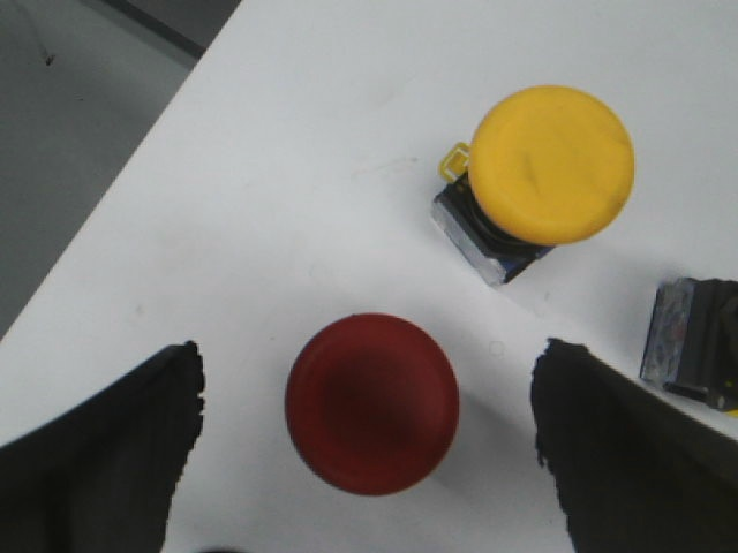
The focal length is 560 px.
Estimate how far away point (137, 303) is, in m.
0.201
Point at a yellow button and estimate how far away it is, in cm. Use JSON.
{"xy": [551, 167], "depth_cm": 13.2}
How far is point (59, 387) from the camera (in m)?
0.197
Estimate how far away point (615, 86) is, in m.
0.215
